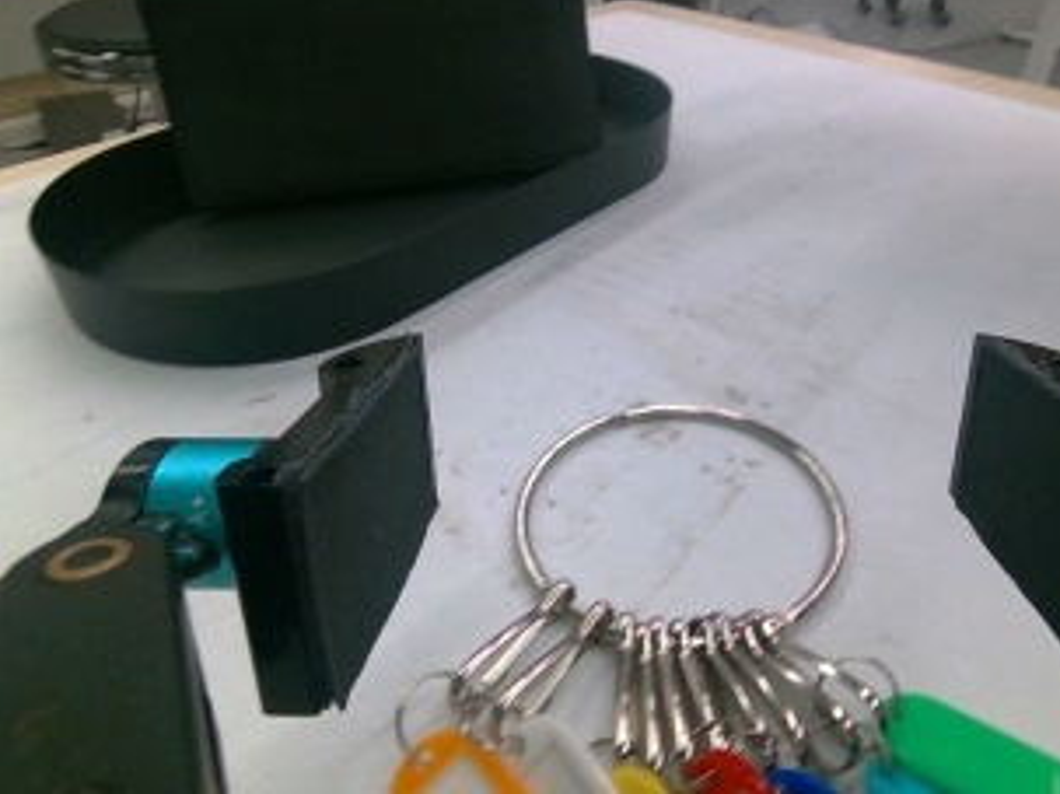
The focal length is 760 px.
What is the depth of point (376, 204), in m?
0.341
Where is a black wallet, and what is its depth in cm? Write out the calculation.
Pixel: (383, 75)
Endpoints: (163, 91), (584, 46)
Span in the image = √((584 − 163)² + (91 − 46)²) = 423 px
True span ≈ 18.1 cm
Distance = focal length × true span ÷ span in the image = 760 × 18.1 ÷ 423 = 32.5 cm
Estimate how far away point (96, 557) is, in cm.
6.2
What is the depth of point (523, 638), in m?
0.172
